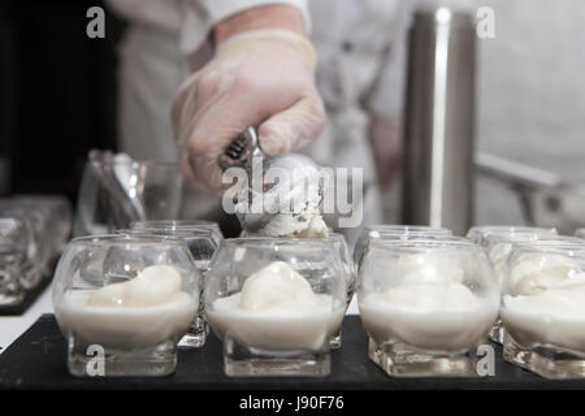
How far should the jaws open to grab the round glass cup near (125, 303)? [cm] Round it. Something like 8 cm.
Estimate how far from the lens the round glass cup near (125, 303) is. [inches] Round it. I'd say 24 in.
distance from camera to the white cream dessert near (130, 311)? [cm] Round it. 61 cm, roughly.
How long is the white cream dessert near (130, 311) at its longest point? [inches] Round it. Probably 3 in.
